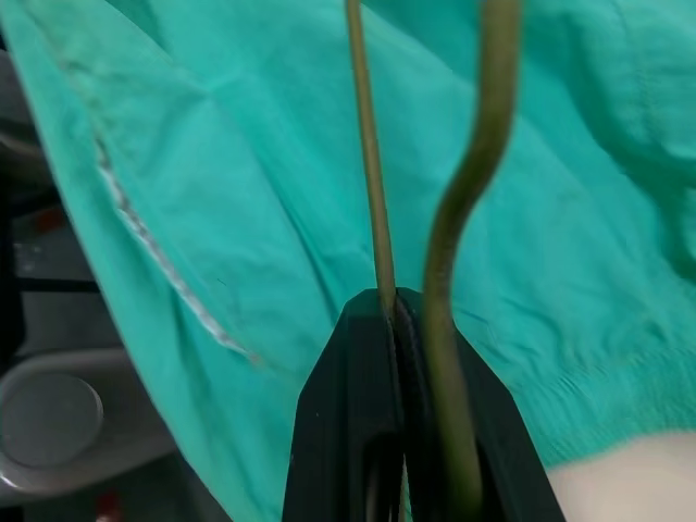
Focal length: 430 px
Between point (238, 293) and point (44, 413), the one lying at greater depth is point (44, 413).
Point (362, 307) lies at roughly 8.1 cm from the camera.
The real-world distance between point (204, 358) and point (362, 307) is approximately 8.5 cm.
Point (410, 492) appears at a camera distance of 6.9 cm.
